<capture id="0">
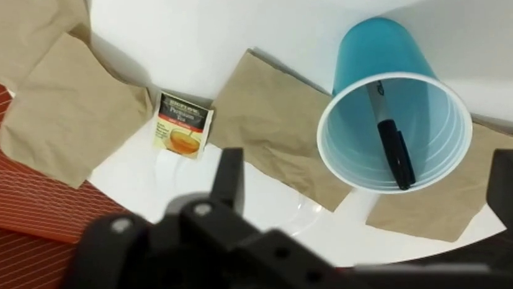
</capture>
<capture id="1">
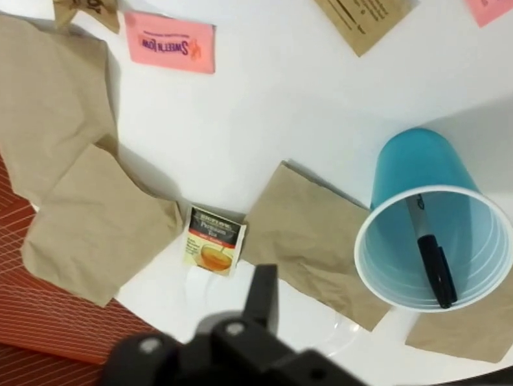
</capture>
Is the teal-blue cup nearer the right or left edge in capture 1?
right
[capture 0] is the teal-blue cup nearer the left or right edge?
right
